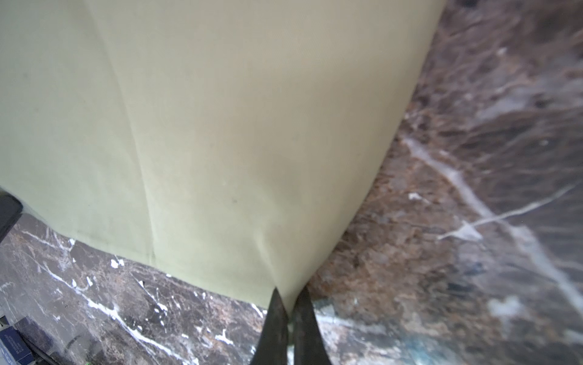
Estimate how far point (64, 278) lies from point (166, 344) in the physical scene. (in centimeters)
about 15.8 cm
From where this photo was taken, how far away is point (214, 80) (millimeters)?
about 76 mm
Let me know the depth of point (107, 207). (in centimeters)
about 13.6 cm
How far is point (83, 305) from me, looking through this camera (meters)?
about 0.220 m
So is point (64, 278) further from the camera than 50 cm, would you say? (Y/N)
N
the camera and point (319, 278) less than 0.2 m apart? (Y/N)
Y
